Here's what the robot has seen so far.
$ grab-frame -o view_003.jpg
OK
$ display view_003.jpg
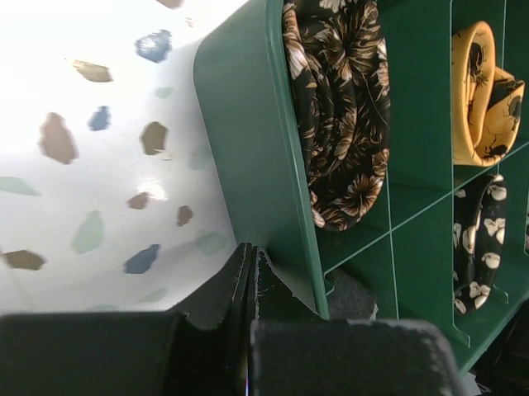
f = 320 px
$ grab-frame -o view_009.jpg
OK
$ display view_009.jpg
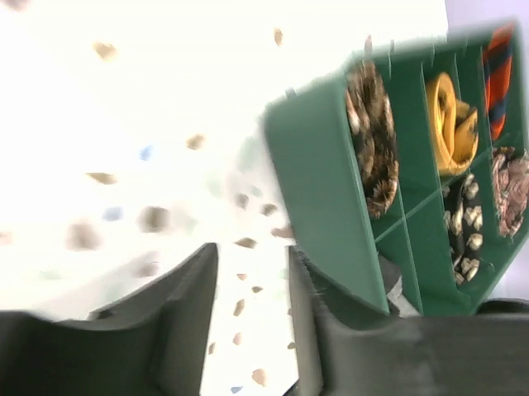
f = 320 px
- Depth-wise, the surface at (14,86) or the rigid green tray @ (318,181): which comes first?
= surface at (14,86)
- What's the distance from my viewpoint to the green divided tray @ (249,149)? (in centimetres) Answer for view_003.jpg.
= 12.9
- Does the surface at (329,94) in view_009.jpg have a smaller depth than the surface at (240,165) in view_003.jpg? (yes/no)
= no
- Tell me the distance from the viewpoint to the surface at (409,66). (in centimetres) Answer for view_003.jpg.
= 18.1
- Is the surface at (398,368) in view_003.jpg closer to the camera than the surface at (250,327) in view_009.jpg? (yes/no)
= yes
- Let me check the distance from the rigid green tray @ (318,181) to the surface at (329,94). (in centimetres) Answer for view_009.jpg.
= 5.5
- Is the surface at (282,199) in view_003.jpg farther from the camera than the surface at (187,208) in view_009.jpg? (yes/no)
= no
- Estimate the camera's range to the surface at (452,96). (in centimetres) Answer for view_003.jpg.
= 17.1
